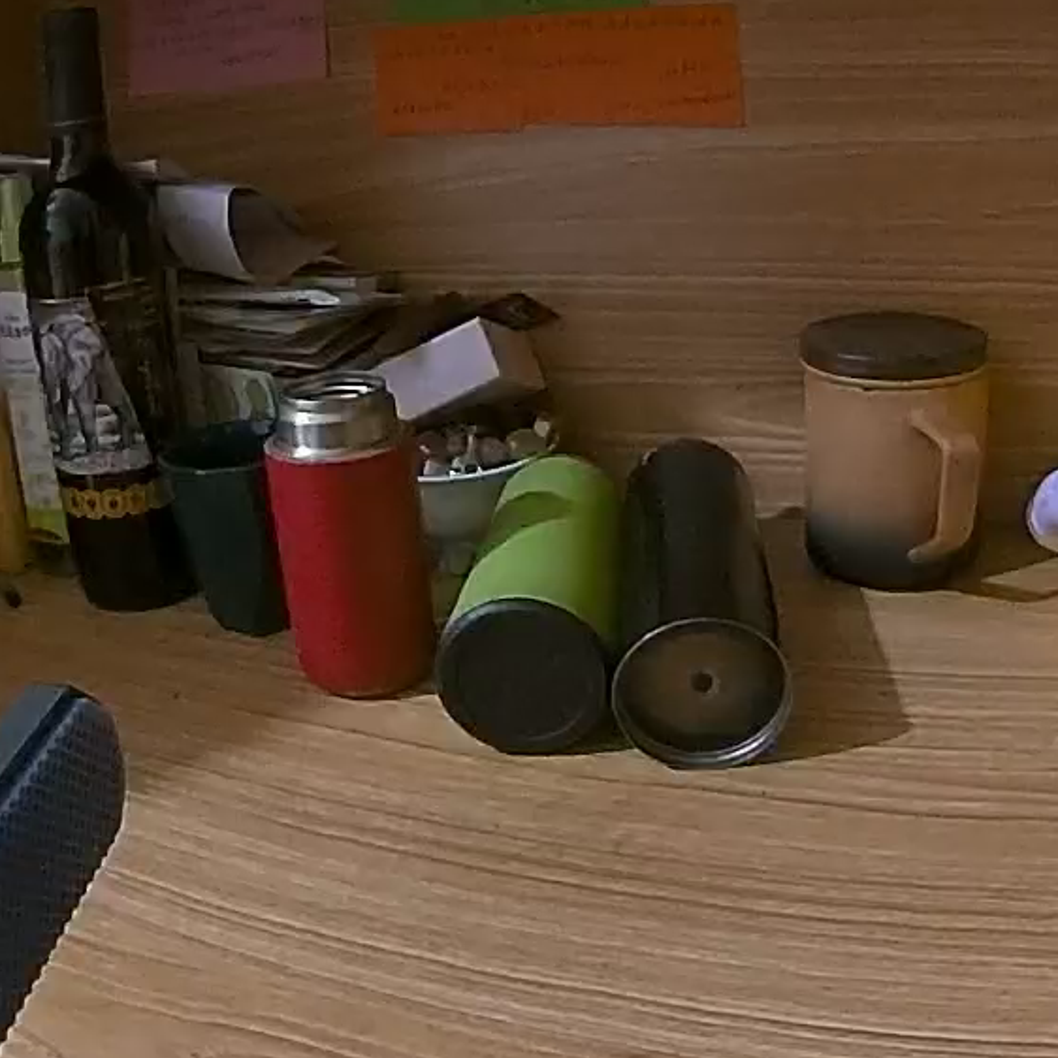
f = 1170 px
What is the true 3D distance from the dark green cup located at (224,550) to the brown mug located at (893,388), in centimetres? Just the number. 30.6
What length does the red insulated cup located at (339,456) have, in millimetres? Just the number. 133
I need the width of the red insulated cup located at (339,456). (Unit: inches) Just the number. 2.3
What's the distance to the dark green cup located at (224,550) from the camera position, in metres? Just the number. 0.502
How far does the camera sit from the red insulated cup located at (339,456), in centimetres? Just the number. 44.1
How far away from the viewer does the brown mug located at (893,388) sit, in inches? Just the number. 19.7
